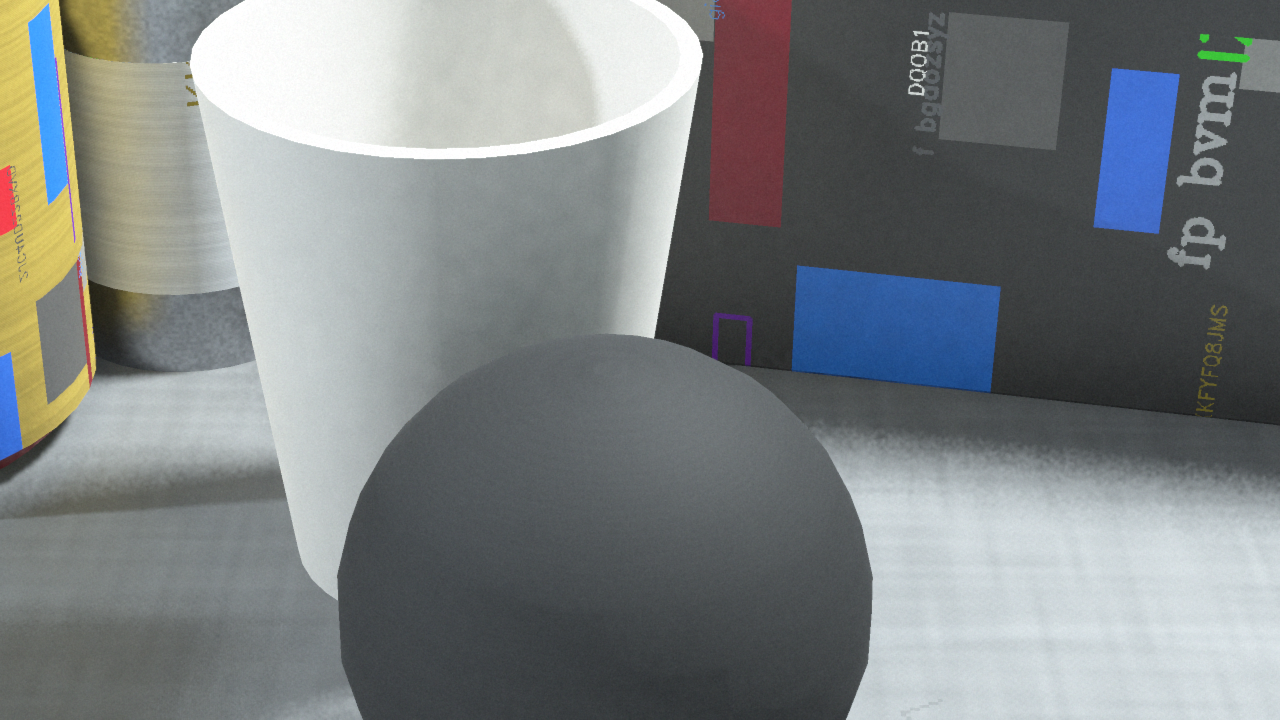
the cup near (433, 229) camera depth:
32.4cm
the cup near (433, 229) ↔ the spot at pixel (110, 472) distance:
10.3cm
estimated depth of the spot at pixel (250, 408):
41.9cm
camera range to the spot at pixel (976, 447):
41.2cm
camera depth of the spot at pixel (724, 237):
42.2cm
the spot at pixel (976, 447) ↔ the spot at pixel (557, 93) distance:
9.3cm
